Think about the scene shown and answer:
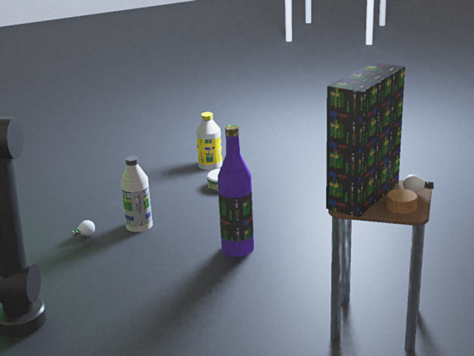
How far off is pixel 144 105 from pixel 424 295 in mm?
1467

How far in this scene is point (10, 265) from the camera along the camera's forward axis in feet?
4.510

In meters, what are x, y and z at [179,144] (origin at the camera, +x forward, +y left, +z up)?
(2.295, 0.182, 0.107)

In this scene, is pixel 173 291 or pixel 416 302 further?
pixel 173 291

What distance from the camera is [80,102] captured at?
2.719 meters

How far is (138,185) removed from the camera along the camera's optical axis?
173.2cm

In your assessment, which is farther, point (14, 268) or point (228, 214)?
point (228, 214)

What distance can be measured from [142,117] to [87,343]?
4.159ft

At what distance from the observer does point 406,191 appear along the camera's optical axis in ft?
4.103

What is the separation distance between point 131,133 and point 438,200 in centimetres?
103.8

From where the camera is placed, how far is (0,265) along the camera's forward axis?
1.376m

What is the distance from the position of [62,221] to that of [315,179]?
2.267 ft

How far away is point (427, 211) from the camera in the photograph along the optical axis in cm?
123.3

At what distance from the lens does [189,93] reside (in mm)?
2759

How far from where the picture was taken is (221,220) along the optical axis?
1.634 meters

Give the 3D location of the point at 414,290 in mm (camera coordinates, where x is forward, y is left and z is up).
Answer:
(1262, -309, -195)

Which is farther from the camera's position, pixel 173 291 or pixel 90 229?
pixel 90 229

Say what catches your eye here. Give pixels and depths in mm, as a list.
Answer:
- bottle (235, 199): 1591 mm
- cylinder (401, 201): 1218 mm
